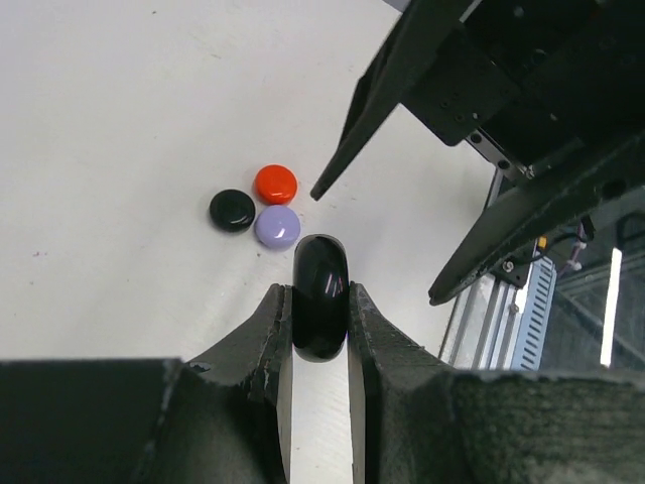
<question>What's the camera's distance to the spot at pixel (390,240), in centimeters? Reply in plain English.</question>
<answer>From where the picture was taken, the spot at pixel (390,240) is about 48.3 centimeters away.</answer>
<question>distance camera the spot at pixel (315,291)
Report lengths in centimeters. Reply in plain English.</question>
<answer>The distance between the lens and the spot at pixel (315,291) is 13.2 centimeters.</answer>
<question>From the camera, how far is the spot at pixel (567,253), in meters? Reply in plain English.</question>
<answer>The spot at pixel (567,253) appears at a camera distance of 0.566 meters.</answer>
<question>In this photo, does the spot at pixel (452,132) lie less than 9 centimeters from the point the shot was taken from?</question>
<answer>no</answer>
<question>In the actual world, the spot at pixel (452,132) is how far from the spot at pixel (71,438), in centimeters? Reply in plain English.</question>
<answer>The vector from the spot at pixel (452,132) to the spot at pixel (71,438) has a length of 20.3 centimeters.</answer>
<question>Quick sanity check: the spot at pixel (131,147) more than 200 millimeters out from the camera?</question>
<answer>yes</answer>
